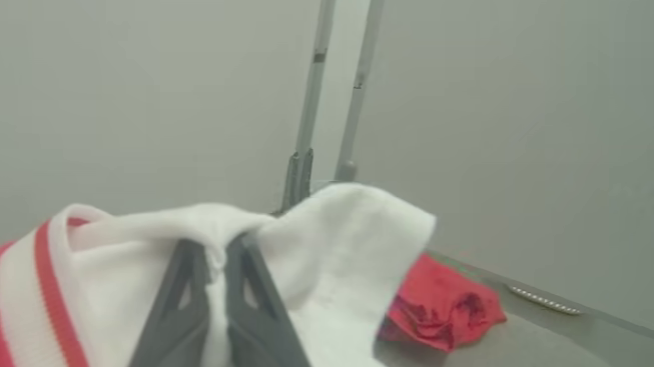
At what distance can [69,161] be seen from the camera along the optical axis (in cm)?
71.1

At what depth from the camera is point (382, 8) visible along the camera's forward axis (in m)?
1.161

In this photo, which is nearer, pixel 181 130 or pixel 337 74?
pixel 181 130

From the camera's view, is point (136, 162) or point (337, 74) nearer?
point (136, 162)

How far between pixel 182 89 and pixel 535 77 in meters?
0.674

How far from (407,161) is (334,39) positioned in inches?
13.81

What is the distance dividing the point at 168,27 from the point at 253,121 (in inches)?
13.51

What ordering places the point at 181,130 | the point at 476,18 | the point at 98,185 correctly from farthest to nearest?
the point at 476,18, the point at 181,130, the point at 98,185

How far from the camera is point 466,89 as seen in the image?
1.114m

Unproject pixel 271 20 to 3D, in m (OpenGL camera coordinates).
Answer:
(-0.118, 0.346, -1.061)

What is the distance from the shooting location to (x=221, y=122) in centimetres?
101.9

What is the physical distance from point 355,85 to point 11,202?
2.732 ft

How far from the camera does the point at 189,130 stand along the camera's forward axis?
3.085 ft

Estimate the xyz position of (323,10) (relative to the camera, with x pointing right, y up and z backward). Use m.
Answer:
(-0.011, 0.416, -1.228)

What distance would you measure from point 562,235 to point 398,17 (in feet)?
1.861

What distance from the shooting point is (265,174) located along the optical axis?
1.240 meters

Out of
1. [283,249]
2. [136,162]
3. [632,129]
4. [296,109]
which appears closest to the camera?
[283,249]

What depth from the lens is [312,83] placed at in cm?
129.1

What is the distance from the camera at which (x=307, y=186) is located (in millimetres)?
1400

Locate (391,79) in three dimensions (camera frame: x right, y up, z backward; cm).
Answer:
(13.9, 23.5, -118.4)

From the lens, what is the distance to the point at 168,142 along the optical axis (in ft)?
2.943

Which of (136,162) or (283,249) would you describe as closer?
(283,249)

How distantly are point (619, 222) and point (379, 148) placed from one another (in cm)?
49.1
